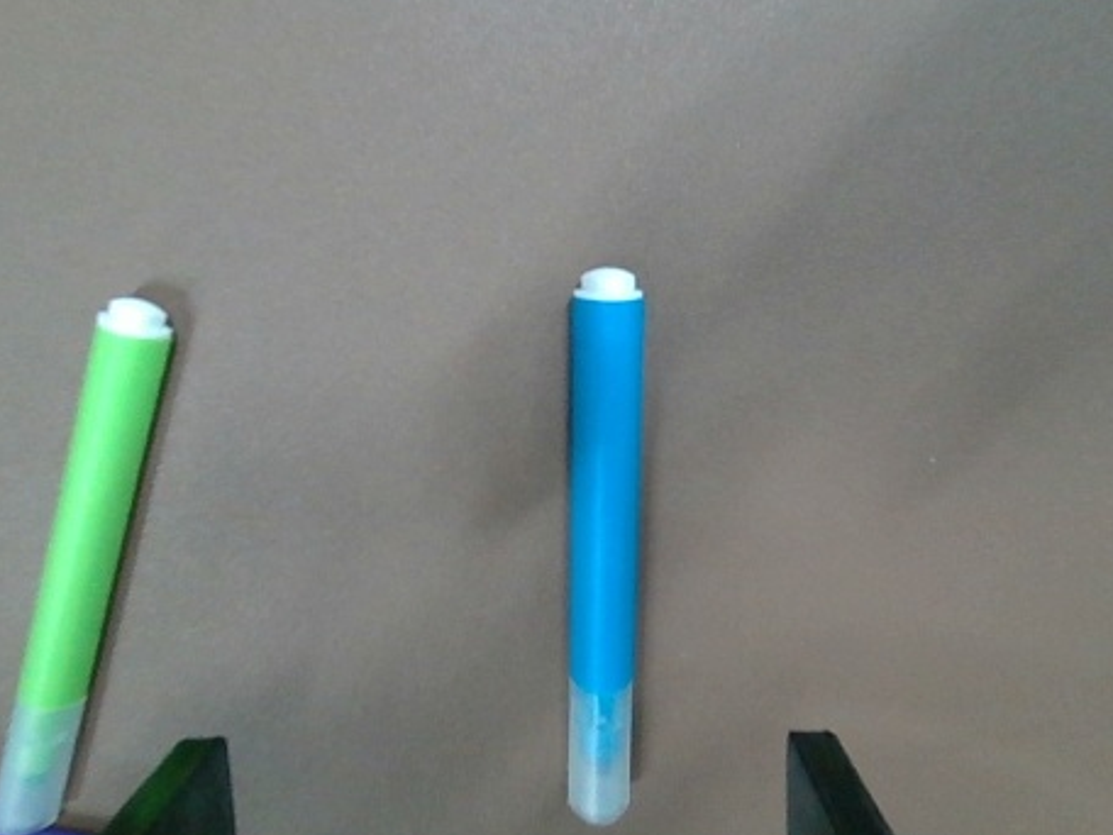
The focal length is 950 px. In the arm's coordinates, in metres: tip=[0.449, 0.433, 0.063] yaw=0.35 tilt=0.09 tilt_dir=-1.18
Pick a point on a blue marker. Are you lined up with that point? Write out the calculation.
Blue marker: pixel (606, 303)
Where the gripper would land: (523, 596)
Gap right in the image: about 0.020 m
Gap up in the image: about 0.073 m
Image right, in the arm's axes = (cos(yaw), sin(yaw)) = (cos(0.35), sin(0.35)) = (0.939, 0.343)
Image up, in the arm's axes = (-sin(yaw), cos(yaw)) = (-0.343, 0.939)
Move = gap right * image right + gap up * image up = 0.020 * (0.939, 0.343) + 0.073 * (-0.343, 0.939) = (-0.006, 0.075) m
New position = tip + move = (0.449, 0.433) + (-0.006, 0.075) = (0.443, 0.508) m
Length of the move = sqrt((-0.006)^2 + 0.075^2) = 0.075 m
Lined up (within 0.02 m)? 0.075 >= 0.02, so no
